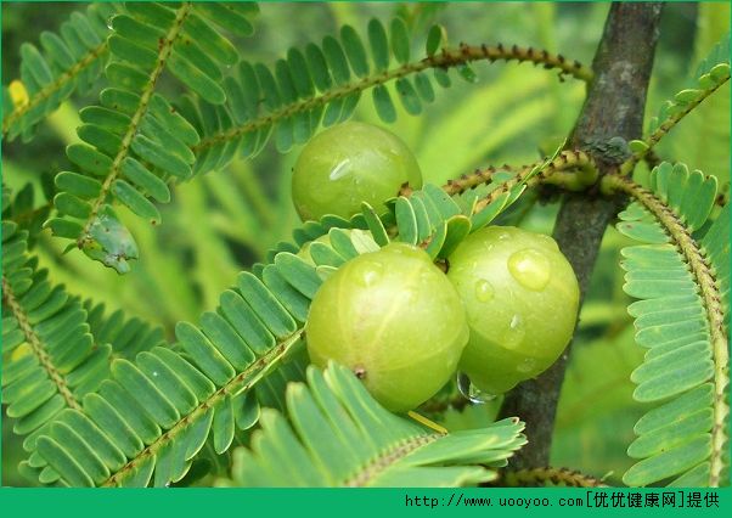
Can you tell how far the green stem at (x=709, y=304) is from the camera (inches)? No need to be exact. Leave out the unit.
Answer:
9
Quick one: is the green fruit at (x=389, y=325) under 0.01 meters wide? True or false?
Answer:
False.
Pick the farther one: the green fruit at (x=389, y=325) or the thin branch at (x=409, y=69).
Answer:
thin branch
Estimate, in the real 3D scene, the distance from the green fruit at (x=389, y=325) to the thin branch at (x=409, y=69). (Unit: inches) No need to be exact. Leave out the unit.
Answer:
4
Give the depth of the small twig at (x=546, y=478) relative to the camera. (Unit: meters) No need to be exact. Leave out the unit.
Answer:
0.25
